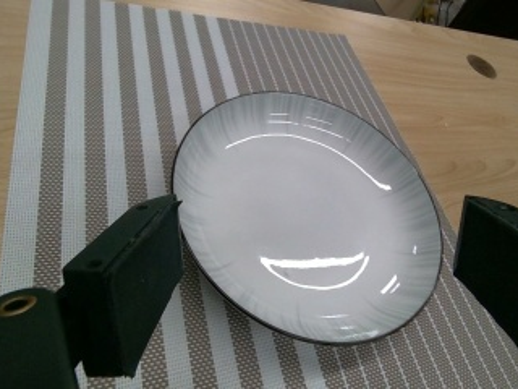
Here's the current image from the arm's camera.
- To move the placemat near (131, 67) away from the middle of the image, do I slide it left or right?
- left
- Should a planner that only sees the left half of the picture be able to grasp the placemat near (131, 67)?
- yes
